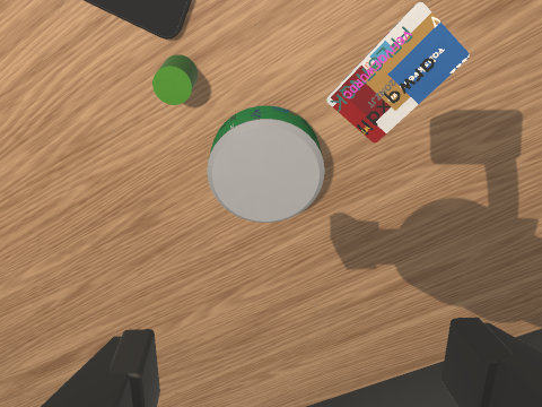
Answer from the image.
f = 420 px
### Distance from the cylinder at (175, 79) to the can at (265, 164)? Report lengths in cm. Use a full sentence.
From the can at (265, 164) to the cylinder at (175, 79) it is 8.3 cm.

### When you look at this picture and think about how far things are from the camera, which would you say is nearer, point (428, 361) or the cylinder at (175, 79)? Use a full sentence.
Comparing point (428, 361) and the cylinder at (175, 79), the smaller distance from the camera belongs to the cylinder at (175, 79).

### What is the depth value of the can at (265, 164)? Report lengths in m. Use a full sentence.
The can at (265, 164) appears at a camera distance of 0.299 m.

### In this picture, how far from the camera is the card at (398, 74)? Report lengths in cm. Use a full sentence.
In camera coordinates, the card at (398, 74) has a depth of 30.1 cm.

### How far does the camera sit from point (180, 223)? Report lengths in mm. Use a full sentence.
From the viewpoint of this photo, point (180, 223) is 368 mm away.

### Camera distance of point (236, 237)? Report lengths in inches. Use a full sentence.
From the lens, point (236, 237) is about 14.9 in away.

